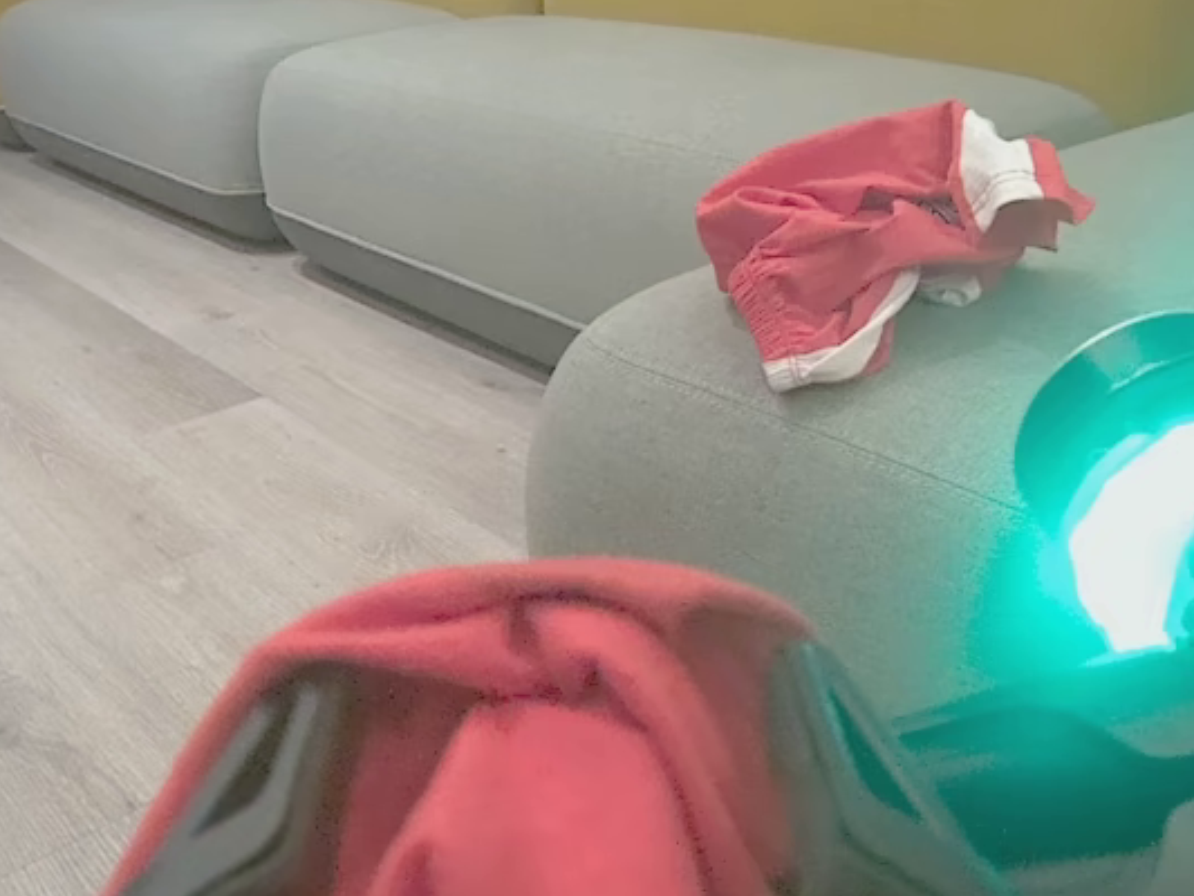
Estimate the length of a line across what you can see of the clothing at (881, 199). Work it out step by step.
Actual span ≈ 11.0 cm
Edge pixels: (845, 126), (931, 299)
Apparent span = √((931 − 845)² + (299 − 126)²) = 193 px
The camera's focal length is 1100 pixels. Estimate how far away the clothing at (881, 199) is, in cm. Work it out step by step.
Depth = focal length × actual span ÷ apparent span = 1100 × 11.0 ÷ 193 = 62.7 cm
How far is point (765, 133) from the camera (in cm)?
110.8
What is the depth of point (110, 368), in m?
1.59
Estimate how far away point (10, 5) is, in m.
2.73
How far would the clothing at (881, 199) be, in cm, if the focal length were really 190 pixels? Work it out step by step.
Depth = focal length × actual span ÷ apparent span = 190 × 11.0 ÷ 193 = 10.8 cm
